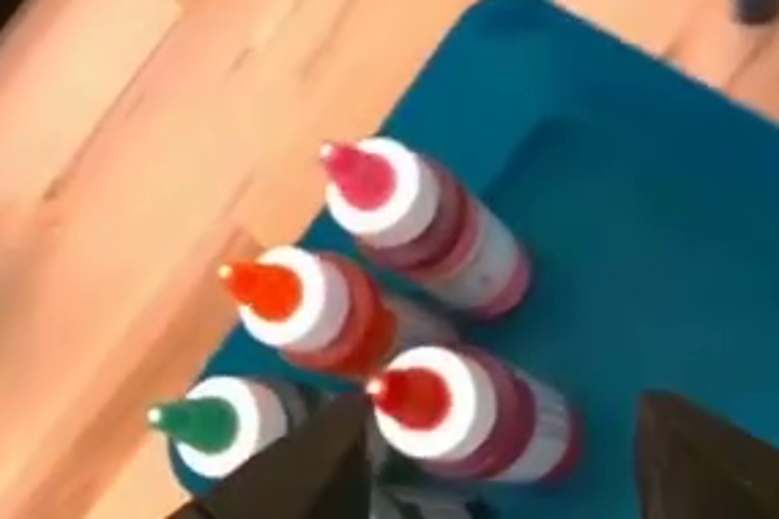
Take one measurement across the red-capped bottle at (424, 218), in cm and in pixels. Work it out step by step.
True size ≈ 3.0 cm
Endpoints: (393, 269), (451, 176)
Size in pixels = √((451 - 393)² + (269 - 176)²) = 110 px
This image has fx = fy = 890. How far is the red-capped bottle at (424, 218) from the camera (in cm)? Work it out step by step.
Depth = focal length × true size / size in pixels = 890 × 3.0 / 110 = 24.3 cm
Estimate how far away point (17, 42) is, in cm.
45.1
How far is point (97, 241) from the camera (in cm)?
39.9
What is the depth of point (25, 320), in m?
0.404
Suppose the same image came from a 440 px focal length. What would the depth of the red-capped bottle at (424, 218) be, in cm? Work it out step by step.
Depth = focal length × true size / size in pixels = 440 × 3.0 / 110 = 12.0 cm
